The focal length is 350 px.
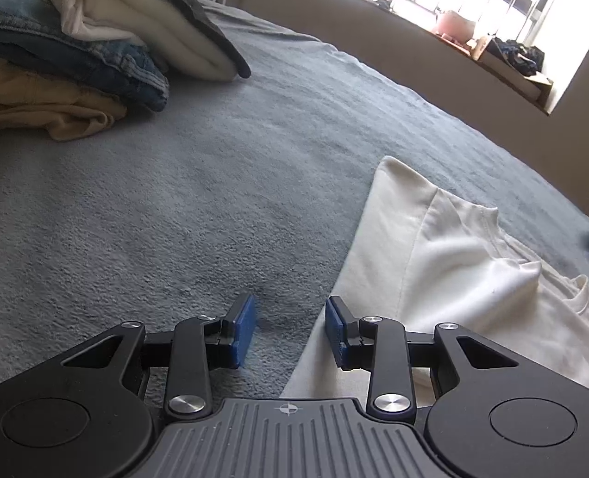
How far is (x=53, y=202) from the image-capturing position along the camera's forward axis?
0.509 ft

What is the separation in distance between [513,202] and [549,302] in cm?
19.9

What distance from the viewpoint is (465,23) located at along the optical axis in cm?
126.1

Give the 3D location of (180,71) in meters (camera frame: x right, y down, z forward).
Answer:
(-0.121, -0.176, 0.324)

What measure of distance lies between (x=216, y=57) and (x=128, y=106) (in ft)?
0.377

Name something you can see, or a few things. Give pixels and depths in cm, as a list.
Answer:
- white T-shirt (451, 260): 23.8 cm
- grey blanket (150, 205): 18.2 cm

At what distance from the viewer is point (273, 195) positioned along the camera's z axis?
22.8 cm

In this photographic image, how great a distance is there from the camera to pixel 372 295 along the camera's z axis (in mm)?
185

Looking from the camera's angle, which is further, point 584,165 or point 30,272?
point 584,165

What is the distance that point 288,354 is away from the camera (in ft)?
0.485

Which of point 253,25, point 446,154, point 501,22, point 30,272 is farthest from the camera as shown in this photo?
point 501,22

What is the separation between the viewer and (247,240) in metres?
0.190

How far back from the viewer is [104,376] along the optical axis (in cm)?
6.7

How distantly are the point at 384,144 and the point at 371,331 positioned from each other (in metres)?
0.294

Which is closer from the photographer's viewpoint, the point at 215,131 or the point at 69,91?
the point at 69,91

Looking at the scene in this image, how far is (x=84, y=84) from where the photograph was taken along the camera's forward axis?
0.198 m

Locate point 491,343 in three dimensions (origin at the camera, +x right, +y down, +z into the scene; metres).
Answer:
(0.056, 0.030, 0.085)

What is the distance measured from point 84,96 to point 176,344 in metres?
0.211
